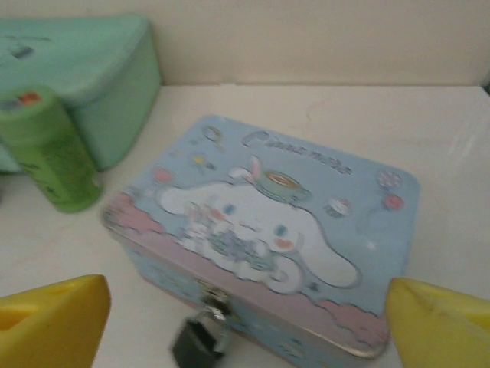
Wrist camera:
Q: Which object is farther from the gripper's fingertips in 3D space, the green bottle or the padlock?
A: The green bottle.
Q: Toward the green bottle: must the light-blue cartoon tin @ [307, 207] shift left or right in the frame?
A: Left.
Q: If the gripper moves 3.6 centimetres straight forward, do its fingertips overshoot the position level with the light-blue cartoon tin @ [307, 207]?
A: Nope.
